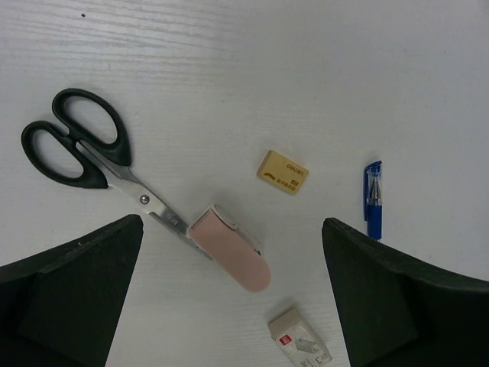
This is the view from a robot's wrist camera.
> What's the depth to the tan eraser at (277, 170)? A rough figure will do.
I'd estimate 22 cm.
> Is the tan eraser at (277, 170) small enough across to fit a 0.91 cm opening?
No
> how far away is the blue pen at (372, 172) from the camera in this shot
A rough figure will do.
It's 24 cm away.
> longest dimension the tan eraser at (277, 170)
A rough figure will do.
Somewhere around 3 cm.
